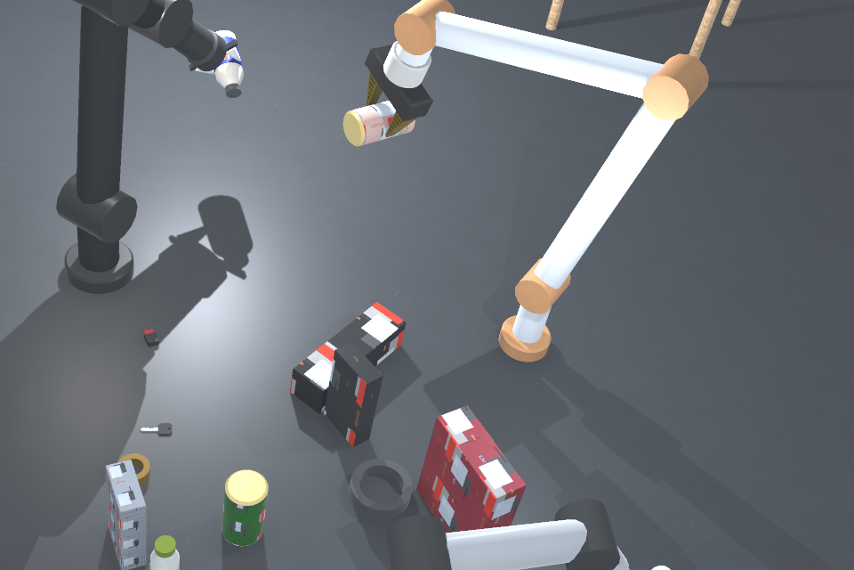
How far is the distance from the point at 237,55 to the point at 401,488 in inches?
34.77

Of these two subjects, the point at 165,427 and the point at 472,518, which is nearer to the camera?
the point at 472,518

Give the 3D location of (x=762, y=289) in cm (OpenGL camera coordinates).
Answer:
(71.8, -1.0, -250.5)

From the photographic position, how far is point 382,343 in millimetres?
2134

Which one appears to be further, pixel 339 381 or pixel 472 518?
pixel 339 381

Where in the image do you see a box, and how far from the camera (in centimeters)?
(352, 394), 196.0 centimeters

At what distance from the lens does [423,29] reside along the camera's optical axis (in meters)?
1.912

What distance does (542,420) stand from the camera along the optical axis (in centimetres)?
214.6

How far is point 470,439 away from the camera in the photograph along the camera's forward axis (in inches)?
72.15

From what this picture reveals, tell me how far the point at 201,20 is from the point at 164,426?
1.237 meters

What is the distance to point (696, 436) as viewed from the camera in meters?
2.182

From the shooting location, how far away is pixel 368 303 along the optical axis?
2.280m

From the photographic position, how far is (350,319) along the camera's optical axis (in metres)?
2.242

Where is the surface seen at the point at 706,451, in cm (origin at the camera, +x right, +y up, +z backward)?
(51.6, -30.6, -216.2)

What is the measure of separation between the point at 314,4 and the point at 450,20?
115.8 centimetres

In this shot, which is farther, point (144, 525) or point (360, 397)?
point (360, 397)

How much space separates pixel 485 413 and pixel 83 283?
0.777 m

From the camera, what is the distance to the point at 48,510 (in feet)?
6.056
